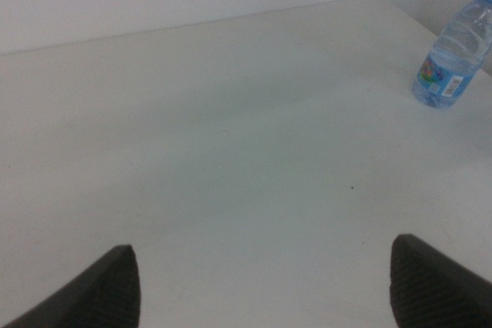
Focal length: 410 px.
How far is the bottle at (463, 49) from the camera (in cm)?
49.2
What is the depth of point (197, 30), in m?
0.658
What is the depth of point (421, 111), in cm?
59.8
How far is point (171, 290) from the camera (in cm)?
35.8
